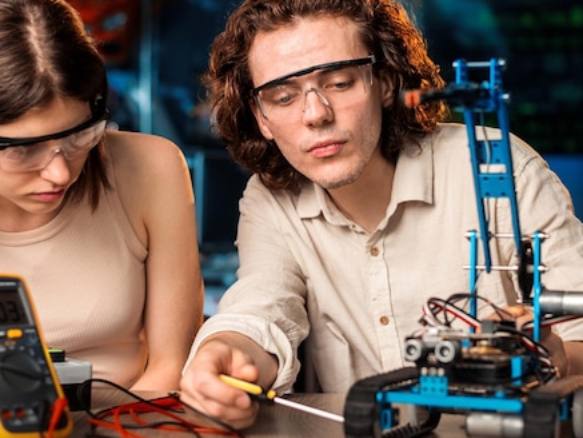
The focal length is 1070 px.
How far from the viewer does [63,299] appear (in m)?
1.82

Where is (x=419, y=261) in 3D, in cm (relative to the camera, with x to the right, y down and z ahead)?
(21, 7, 179)

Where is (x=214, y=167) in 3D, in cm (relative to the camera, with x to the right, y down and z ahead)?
(-43, -28, 589)

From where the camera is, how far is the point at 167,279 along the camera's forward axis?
189 centimetres

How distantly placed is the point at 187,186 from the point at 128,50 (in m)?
4.15

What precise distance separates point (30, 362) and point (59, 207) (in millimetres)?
667

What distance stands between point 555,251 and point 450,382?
0.55 metres

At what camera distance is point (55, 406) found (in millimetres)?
1193

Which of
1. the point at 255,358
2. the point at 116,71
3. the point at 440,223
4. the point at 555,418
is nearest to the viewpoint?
the point at 555,418

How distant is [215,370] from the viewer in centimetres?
131

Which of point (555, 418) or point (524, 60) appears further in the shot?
point (524, 60)

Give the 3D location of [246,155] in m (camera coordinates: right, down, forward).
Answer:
(-0.08, -0.11, 1.89)

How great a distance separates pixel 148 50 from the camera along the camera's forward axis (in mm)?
6035

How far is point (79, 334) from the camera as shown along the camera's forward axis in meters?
1.82

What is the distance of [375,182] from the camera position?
1820 millimetres

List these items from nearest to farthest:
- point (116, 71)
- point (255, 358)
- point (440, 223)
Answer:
point (255, 358), point (440, 223), point (116, 71)

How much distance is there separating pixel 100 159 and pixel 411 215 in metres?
0.54

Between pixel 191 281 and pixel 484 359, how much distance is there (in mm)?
883

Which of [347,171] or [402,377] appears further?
[347,171]

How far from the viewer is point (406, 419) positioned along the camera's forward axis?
121 cm

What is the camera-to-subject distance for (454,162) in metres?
1.81

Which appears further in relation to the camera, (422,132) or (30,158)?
(422,132)

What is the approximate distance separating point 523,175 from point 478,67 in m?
0.49
